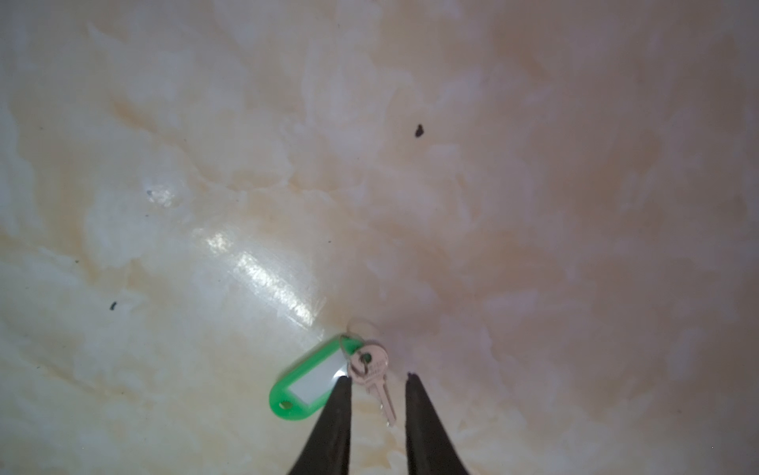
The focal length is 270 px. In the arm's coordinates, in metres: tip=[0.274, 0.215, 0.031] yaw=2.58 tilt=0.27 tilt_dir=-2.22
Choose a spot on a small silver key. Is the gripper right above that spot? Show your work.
Small silver key: at (386, 401)
Where the gripper would land: (373, 352)
Gap right in the image ~ 0.006 m
Gap up in the image ~ -0.025 m
Image right, in the arm's axes = (cos(yaw), sin(yaw)) = (cos(2.58), sin(2.58)) = (-0.846, 0.533)
Image up, in the arm's axes = (-sin(yaw), cos(yaw)) = (-0.533, -0.846)
Move = gap right * image right + gap up * image up = 0.006 * (-0.846, 0.533) + (-0.025) * (-0.533, -0.846) = (0.008, 0.024) m
Target = tip + move = (0.274, 0.215) + (0.008, 0.024) = (0.282, 0.239) m
Length of the move = sqrt(0.008**2 + 0.024**2) = 0.025 m
Lined up (within 0.02 m)? 0.025 >= 0.02, so no
